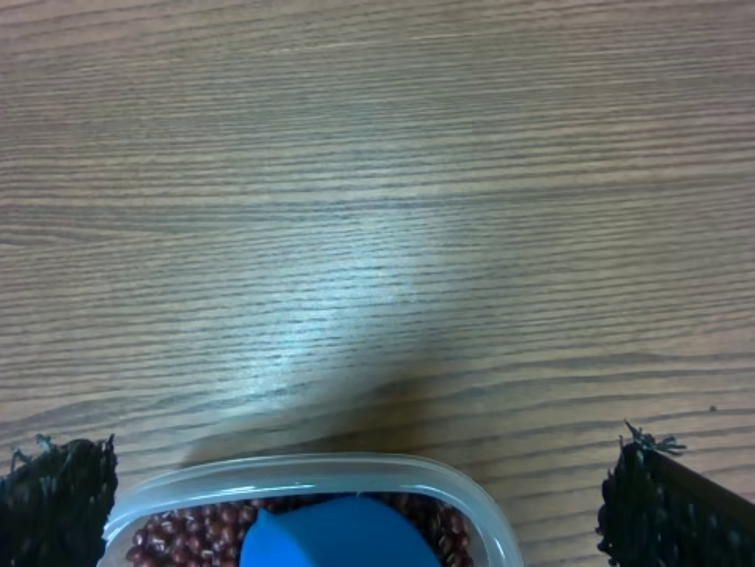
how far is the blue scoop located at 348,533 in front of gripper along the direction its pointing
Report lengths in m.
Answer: That'd be 0.046 m.
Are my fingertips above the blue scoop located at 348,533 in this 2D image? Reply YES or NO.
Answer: YES.
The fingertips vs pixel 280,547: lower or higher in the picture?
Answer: The fingertips are higher in the picture.
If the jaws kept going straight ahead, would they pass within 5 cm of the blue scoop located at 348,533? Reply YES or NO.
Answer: NO.
